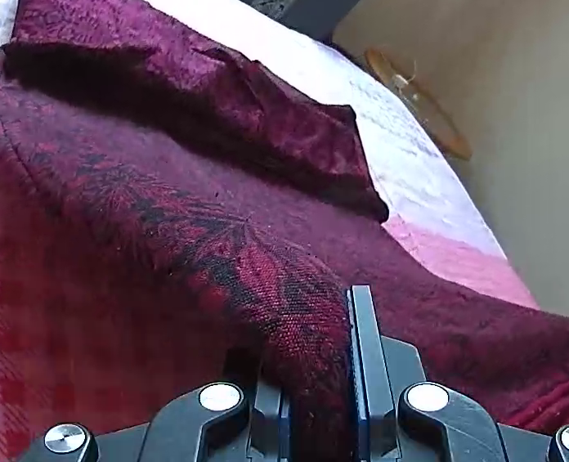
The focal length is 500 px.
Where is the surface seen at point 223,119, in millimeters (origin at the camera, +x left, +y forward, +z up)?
(43, 347, 77)

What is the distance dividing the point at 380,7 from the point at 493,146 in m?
0.75

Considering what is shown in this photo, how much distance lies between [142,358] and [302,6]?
1.52 meters

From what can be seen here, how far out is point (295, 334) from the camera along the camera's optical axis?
99 mm

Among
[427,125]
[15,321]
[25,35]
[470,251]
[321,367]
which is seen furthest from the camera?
[427,125]

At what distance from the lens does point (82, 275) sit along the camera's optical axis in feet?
0.88

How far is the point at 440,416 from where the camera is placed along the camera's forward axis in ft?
0.25

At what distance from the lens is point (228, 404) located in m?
0.08

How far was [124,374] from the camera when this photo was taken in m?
0.25

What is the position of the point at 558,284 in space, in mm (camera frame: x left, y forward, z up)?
(-1001, 1672, -221)

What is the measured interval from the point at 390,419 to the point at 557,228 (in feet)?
6.30

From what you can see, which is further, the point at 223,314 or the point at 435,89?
the point at 435,89

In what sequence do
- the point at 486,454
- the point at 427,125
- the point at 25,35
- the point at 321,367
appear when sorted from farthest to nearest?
the point at 427,125
the point at 25,35
the point at 321,367
the point at 486,454

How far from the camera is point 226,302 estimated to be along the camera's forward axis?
0.11 m

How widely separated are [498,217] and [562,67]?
0.68 m

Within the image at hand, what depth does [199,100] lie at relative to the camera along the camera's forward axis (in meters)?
0.33

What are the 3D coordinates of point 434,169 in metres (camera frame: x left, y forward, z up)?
(-0.289, 0.943, 0.115)

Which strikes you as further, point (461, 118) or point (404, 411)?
point (461, 118)

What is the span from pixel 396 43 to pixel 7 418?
85.07 inches

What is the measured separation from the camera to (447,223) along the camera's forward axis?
792 mm

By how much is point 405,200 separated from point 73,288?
0.55 m

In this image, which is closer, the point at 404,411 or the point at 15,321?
the point at 404,411

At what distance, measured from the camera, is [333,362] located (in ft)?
0.32
